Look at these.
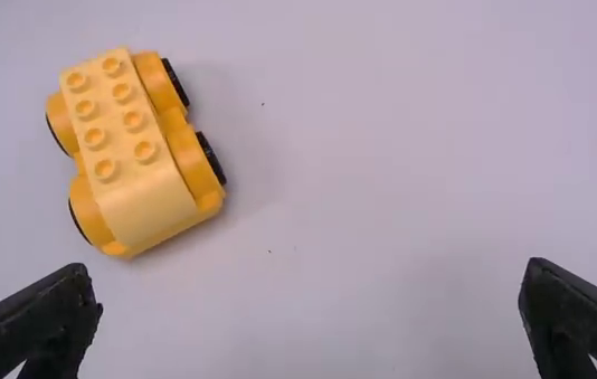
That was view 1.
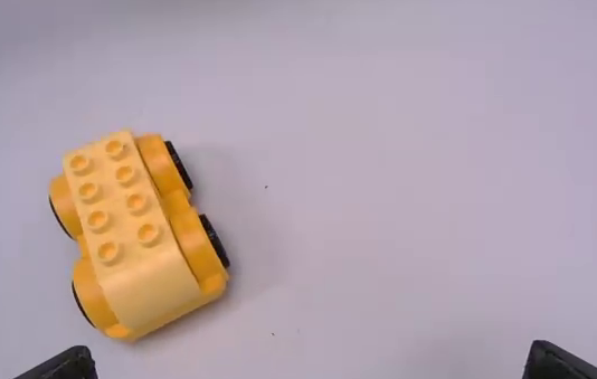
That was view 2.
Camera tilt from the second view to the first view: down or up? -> down
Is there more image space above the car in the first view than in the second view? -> no
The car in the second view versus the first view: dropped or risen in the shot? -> dropped
